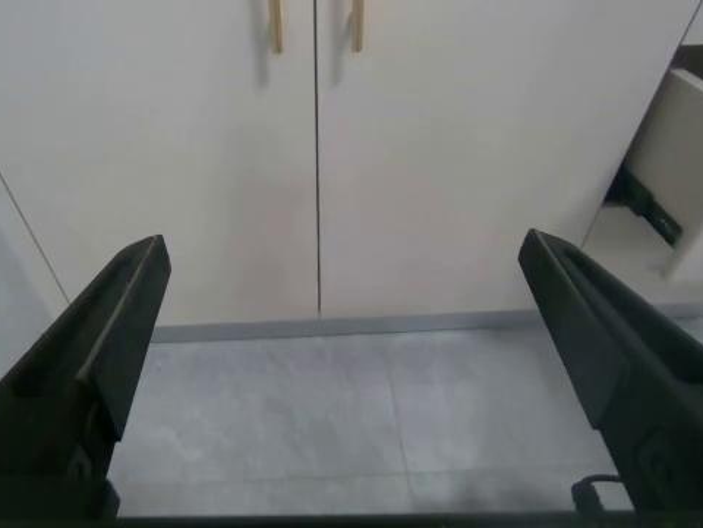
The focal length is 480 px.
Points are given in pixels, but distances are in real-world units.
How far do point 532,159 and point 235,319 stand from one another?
50.6cm

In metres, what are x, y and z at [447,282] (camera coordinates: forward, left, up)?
(0.781, -0.153, -0.029)

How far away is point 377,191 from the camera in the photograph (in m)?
0.63

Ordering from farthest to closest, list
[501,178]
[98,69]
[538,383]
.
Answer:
[538,383]
[501,178]
[98,69]

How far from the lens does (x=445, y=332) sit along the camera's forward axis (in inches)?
37.20

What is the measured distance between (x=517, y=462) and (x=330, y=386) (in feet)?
1.08

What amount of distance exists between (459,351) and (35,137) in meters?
0.76

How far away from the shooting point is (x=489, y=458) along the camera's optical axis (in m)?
0.78

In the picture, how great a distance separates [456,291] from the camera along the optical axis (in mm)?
799

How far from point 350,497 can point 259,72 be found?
23.97 inches

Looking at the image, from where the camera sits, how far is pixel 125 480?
703 millimetres

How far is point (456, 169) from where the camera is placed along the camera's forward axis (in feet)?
2.06

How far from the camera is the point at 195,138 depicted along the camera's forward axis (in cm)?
54.1

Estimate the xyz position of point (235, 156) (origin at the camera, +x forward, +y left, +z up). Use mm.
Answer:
(566, 141, 131)

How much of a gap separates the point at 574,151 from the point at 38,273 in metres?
0.75

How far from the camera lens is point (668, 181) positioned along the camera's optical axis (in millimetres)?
595

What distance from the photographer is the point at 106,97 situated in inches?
19.32

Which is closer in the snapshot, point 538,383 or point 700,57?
point 700,57

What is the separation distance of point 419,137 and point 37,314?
0.59 meters

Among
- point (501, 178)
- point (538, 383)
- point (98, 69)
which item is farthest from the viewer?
point (538, 383)

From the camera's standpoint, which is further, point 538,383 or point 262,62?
point 538,383

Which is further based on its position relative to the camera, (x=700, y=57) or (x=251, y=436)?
(x=251, y=436)

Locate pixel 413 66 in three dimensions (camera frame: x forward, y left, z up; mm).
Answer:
(521, -66, 213)
